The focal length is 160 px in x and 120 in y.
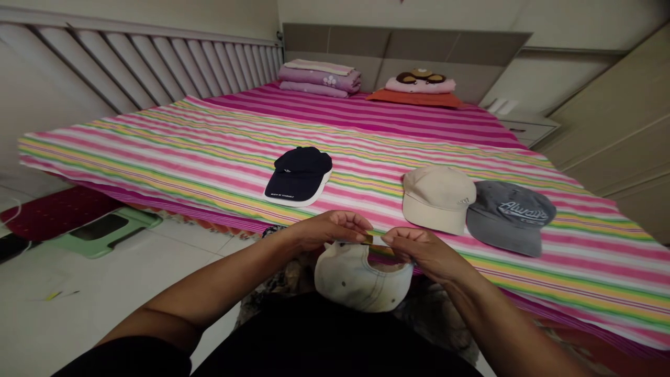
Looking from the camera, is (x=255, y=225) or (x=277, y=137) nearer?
(x=255, y=225)

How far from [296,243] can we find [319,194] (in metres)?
0.27

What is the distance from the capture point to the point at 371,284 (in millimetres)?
216

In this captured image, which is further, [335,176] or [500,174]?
[500,174]

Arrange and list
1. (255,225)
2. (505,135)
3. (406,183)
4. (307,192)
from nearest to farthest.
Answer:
(307,192) → (406,183) → (255,225) → (505,135)

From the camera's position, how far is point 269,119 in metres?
0.90

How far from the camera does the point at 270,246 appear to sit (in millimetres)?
220

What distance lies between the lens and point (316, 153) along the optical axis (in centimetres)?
48.3

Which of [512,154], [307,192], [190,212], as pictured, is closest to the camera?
[307,192]

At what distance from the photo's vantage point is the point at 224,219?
622 mm

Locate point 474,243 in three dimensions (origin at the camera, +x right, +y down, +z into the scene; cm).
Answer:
(35.5, 16.9, 39.7)

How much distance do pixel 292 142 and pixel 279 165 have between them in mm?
305

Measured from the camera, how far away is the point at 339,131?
0.83 metres

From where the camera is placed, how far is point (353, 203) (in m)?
0.46

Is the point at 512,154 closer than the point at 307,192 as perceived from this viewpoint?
No

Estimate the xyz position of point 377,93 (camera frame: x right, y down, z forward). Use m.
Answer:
(0.404, -1.034, 1.320)

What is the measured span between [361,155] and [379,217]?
13.84 inches

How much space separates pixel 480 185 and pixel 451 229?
0.20 meters

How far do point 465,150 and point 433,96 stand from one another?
909 millimetres

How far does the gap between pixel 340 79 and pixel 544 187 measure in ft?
5.04

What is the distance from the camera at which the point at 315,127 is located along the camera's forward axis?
86.3cm

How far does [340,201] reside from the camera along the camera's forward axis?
1.533 feet

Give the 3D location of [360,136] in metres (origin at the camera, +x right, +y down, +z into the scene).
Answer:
(0.160, -0.352, 0.808)
